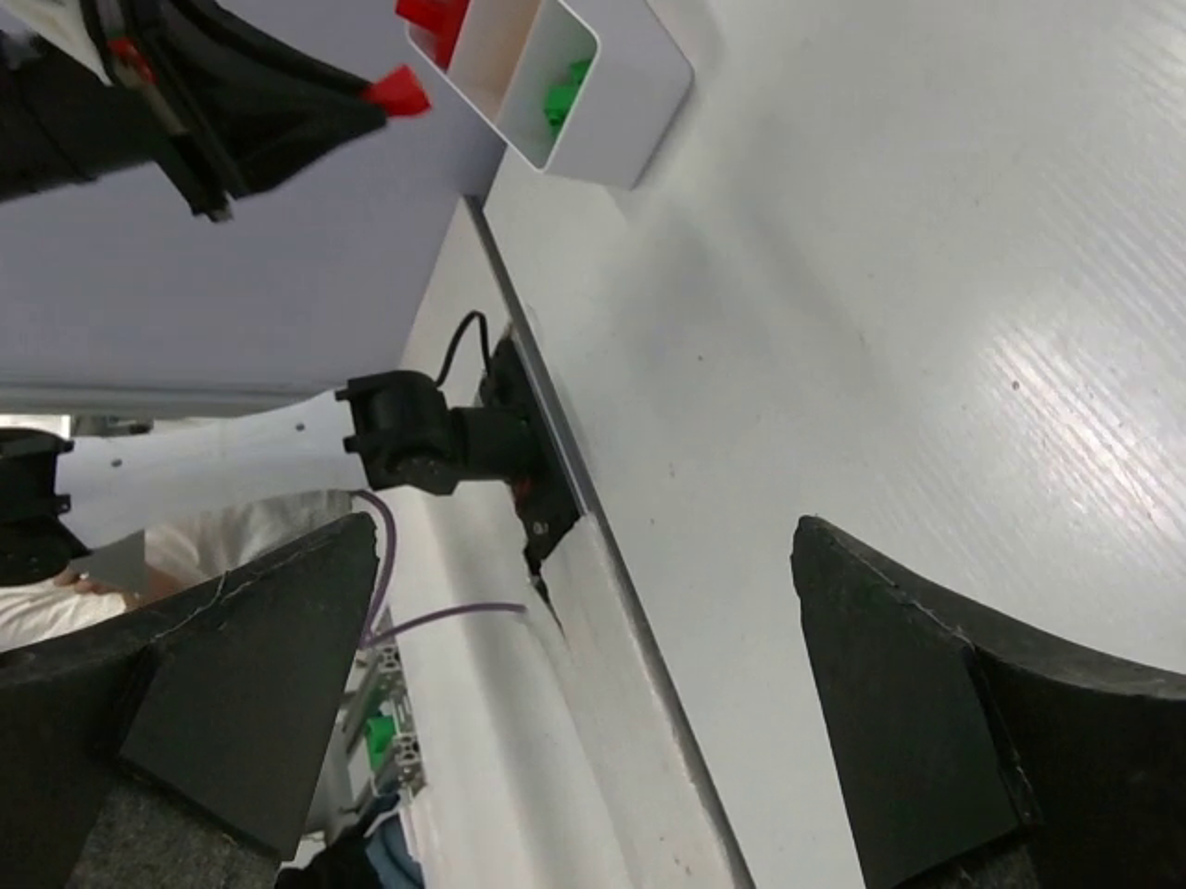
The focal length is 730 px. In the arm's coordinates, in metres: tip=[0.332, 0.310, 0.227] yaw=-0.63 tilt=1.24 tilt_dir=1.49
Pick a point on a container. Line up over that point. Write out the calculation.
Container: pixel (640, 87)
Where the gripper would land: (1084, 512)
Gap right in the picture ≈ -0.221 m
Gap up in the picture ≈ 0.254 m
Picture right, in the arm's axes = (cos(yaw), sin(yaw)) = (cos(-0.63), sin(-0.63)) = (0.808, -0.589)
Picture up, in the arm's axes = (-sin(yaw), cos(yaw)) = (0.589, 0.808)
Move = gap right · picture right + gap up · picture up = -0.221 · (0.808, -0.589) + 0.254 · (0.589, 0.808) = (-0.029, 0.335) m
Goal = tip + move = (0.332, 0.310) + (-0.029, 0.335) = (0.303, 0.645) m
Length of the move = √((-0.029)² + 0.335²) = 0.336 m
Lined up before the move (within 0.02 m)? 0.336 ≥ 0.02, so no
